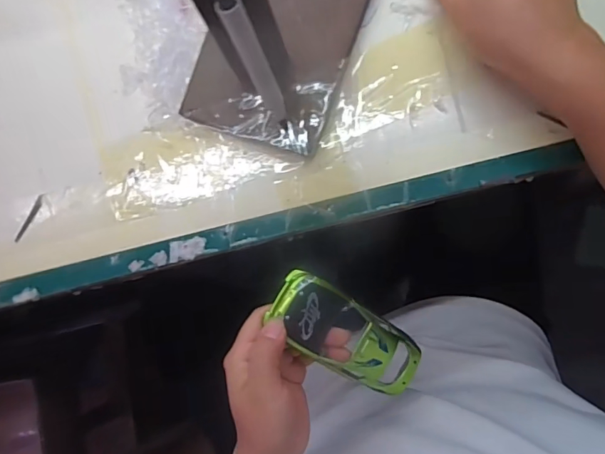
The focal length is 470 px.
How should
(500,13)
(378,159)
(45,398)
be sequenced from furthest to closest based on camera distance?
(45,398) > (378,159) > (500,13)

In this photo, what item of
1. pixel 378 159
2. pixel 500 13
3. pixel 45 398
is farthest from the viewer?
pixel 45 398

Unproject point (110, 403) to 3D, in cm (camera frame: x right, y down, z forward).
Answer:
(-29.3, 27.3, 71.0)

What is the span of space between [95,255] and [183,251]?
6.7 centimetres

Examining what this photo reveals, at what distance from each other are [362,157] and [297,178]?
0.05 meters

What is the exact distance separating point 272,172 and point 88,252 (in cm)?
15.1

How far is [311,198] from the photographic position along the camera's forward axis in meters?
0.34

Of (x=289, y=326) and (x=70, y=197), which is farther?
(x=70, y=197)

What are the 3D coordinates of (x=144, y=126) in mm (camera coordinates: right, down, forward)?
(-115, -72, 365)

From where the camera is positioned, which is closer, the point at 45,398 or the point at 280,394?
the point at 280,394

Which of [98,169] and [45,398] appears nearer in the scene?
[98,169]

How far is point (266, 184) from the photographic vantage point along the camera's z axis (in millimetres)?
347

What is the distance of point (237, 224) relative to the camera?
348 mm

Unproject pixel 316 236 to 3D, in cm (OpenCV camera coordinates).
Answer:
(2.7, 2.0, 81.4)

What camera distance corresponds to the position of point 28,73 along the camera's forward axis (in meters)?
0.38

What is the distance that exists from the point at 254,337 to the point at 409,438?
150 mm

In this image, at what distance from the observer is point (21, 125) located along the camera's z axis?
37.9 centimetres

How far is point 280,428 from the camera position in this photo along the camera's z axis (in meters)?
0.29

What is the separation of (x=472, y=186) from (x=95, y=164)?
277mm

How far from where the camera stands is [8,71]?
383 mm

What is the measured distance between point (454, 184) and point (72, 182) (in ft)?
0.93

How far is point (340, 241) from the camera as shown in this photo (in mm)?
794

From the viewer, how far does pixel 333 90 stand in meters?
0.34
